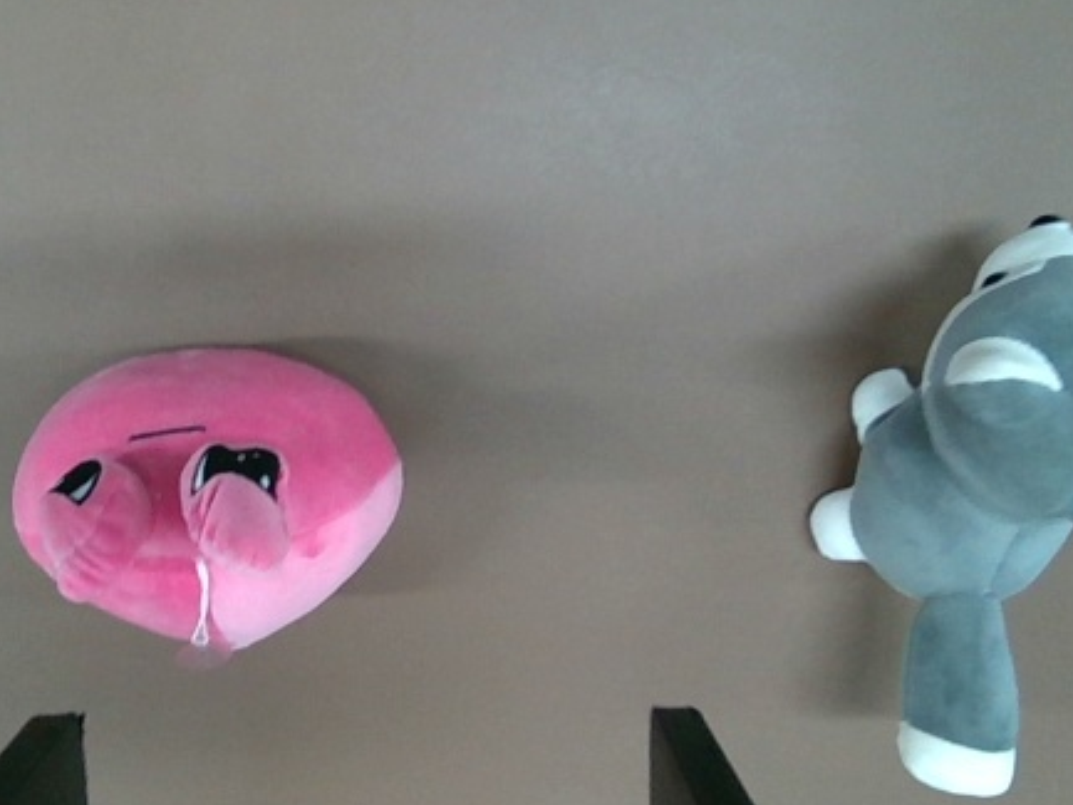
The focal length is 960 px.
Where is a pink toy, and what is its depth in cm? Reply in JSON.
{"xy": [204, 491], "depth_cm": 37.5}
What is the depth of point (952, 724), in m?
0.457
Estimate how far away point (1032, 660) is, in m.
0.567
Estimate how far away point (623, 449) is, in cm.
54.9
